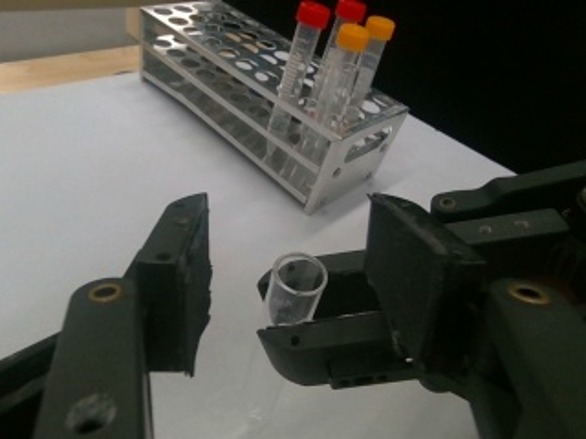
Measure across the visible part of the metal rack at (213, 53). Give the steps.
Real span ≈ 25.4 cm
Opposite edges: (144, 38), (374, 170)
Span in pixels = √((374 − 144)² + (170 − 38)²) = 265 px
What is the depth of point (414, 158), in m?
0.419
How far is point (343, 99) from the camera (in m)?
0.290
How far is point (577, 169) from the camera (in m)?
0.128
